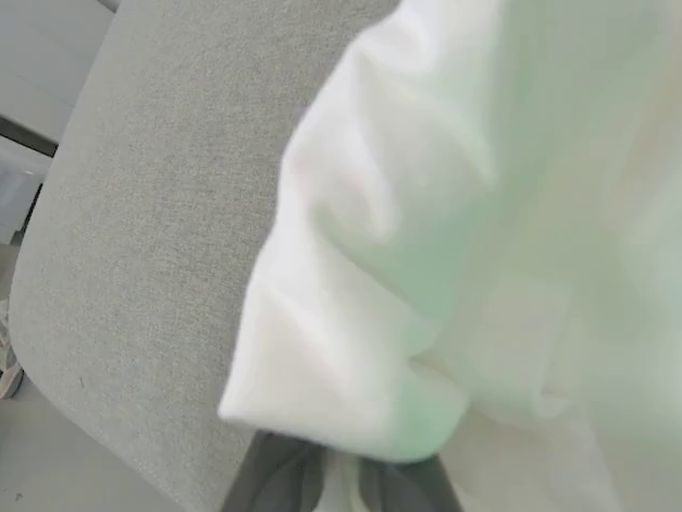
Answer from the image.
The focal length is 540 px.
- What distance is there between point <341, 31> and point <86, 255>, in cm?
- The distance is about 24.3 cm.
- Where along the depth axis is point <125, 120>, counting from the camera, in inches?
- About 15.8 in.
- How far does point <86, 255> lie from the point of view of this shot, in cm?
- Its depth is about 38.4 cm.
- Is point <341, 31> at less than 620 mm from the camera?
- Yep
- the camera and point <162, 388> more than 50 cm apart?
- Nope
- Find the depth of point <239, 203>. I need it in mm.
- I'd say 271 mm.
